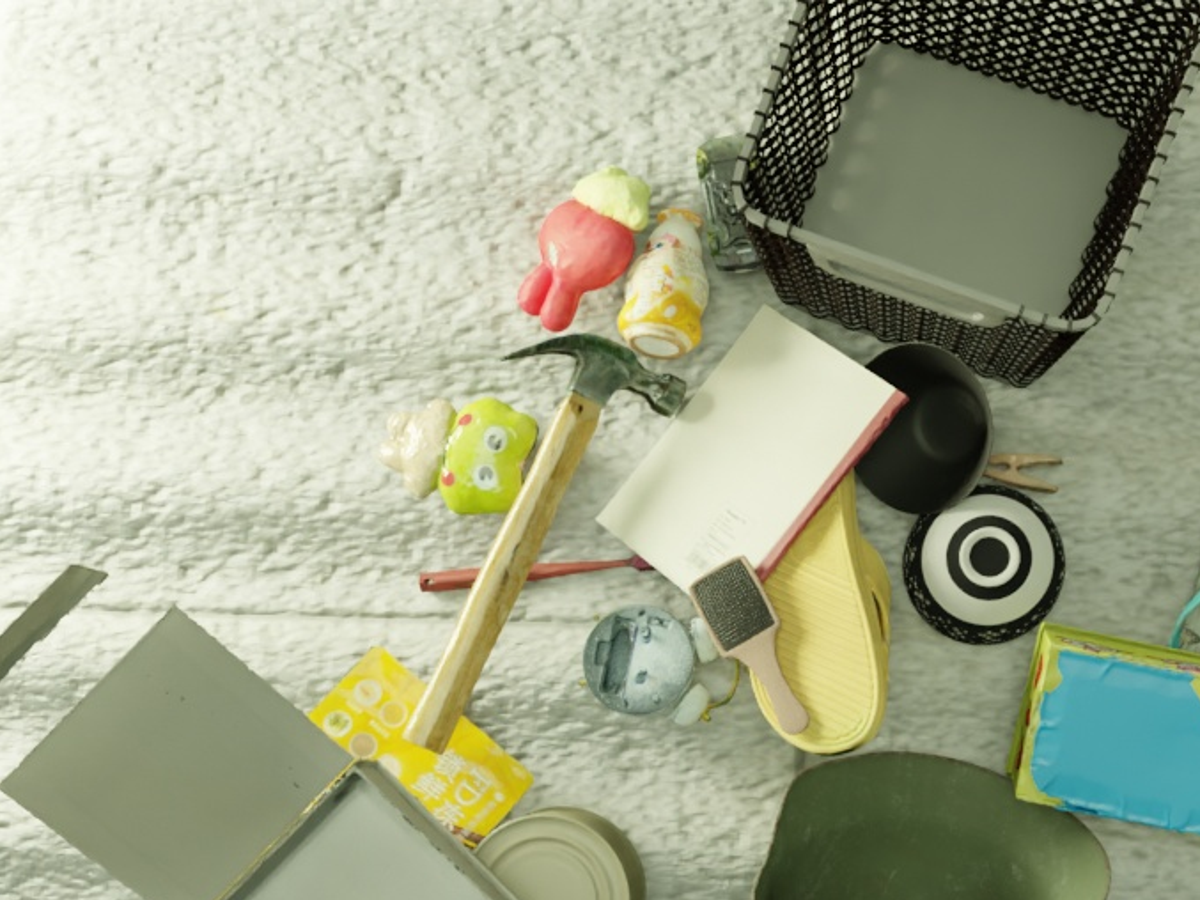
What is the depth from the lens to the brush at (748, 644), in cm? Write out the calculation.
Edge pixels: (713, 567), (801, 732)
Actual size across the view ~ 13.0 cm
Size in the image = sqrt((801 - 713)**2 + (732 - 567)**2) = 187 px
Focal length ~ 1630 px
Distance = focal length * actual size / size in the image = 1630 * 13.0 / 187 = 113.3 cm
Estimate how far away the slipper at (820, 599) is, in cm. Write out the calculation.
Edge pixels: (840, 483), (863, 745)
Actual size across the view ~ 19.2 cm
Size in the image = sqrt((863 - 840)**2 + (745 - 483)**2) = 263 px
Distance = focal length * actual size / size in the image = 1630 * 19.2 / 263 = 119.0 cm
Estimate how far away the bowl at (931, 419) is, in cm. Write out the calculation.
Edge pixels: (920, 342), (920, 516)
Actual size across the view ~ 12.7 cm
Size in the image = 516 - 342 = 174 px
Distance = focal length * actual size / size in the image = 1630 * 12.7 / 174 = 119.0 cm
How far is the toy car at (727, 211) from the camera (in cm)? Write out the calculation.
Edge pixels: (718, 137), (736, 271)
Actual size across the view ~ 10.3 cm
Size in the image = sqrt((736 - 718)**2 + (271 - 137)**2) = 135 px
Distance = focal length * actual size / size in the image = 1630 * 10.3 / 135 = 124.4 cm
